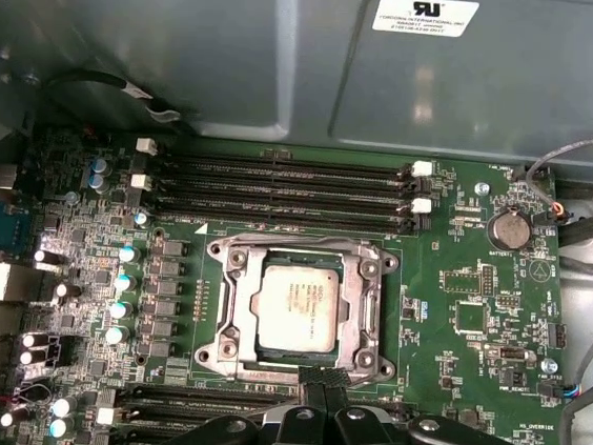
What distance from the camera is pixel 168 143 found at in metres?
0.237

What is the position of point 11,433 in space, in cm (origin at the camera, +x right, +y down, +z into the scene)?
(-14.2, 10.5, 20.4)

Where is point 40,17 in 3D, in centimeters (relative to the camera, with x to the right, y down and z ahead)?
(-9.4, -7.5, 15.1)

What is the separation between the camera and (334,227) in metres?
0.228

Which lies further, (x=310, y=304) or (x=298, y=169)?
(x=298, y=169)

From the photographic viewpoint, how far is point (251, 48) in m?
0.162

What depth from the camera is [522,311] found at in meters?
0.225

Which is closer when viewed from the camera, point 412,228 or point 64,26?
point 64,26

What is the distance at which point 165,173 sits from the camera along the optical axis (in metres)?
0.230

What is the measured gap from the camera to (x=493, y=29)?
13.6 cm

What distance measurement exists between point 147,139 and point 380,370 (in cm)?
17.1

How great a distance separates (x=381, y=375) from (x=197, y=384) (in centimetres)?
9.5

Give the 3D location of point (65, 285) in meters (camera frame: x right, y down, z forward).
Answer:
(-0.116, 0.032, 0.208)

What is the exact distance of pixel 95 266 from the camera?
222mm

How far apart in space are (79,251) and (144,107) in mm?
85

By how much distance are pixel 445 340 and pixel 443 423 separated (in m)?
0.122

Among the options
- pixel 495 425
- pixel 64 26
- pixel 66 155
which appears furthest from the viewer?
pixel 66 155

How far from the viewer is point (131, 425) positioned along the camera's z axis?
200 millimetres

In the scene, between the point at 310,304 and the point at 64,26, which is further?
the point at 310,304

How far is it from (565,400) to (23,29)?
0.300 metres

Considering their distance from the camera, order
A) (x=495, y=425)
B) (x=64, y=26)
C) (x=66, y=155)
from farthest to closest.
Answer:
(x=66, y=155) > (x=495, y=425) > (x=64, y=26)

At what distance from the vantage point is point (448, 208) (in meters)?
0.235

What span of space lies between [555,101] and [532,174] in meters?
0.056
